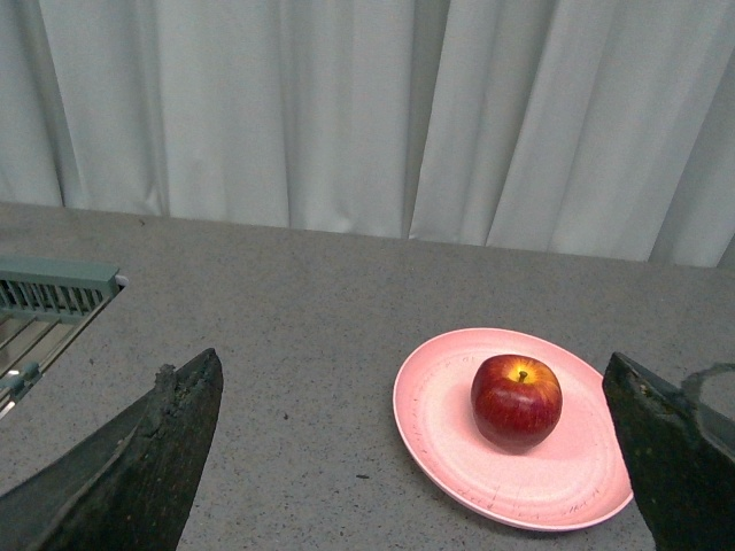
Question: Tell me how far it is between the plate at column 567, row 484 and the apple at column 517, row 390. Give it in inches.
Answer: 3.8 inches or so.

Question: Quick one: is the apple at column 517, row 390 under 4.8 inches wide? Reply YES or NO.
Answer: YES.

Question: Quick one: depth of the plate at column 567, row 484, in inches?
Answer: 15.5 inches or so.

